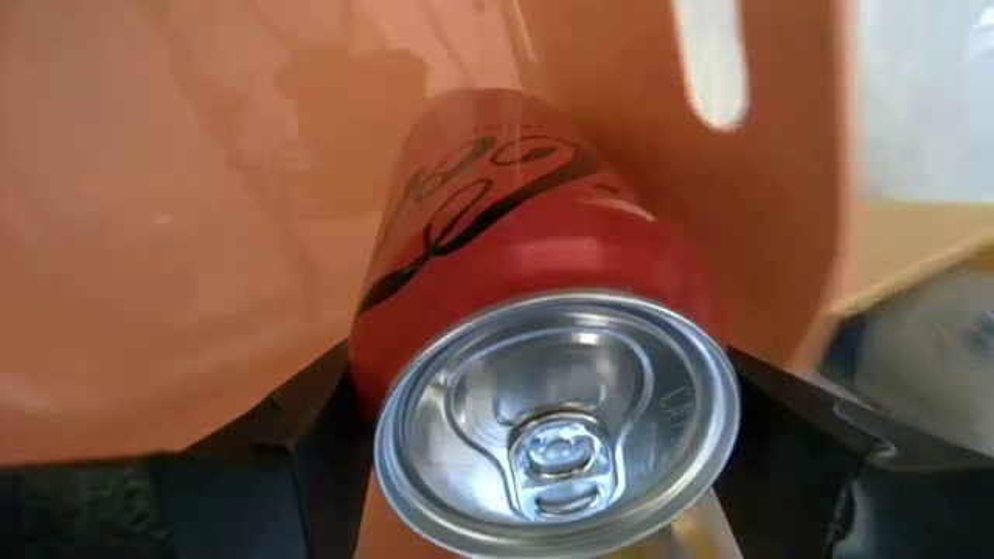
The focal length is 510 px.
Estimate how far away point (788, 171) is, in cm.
11.3
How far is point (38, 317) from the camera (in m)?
0.191
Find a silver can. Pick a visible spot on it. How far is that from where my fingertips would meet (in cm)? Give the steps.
Where the fingertips would meet: pixel (545, 367), depth ≈ 10.9 cm
Silver can: pixel (556, 429), depth ≈ 7.5 cm
Forward = object depth − fingertip depth = 7.5 − 10.9 = -3.4 cm
Right of the fingertips ≈ -0.1 cm
Down from the fingertips ≈ 0.4 cm
Distance = √(forward² + right² + down²) = √((-3.4)² + (-0.1)² + 0.4²) = 3.4 cm
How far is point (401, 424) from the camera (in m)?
0.074
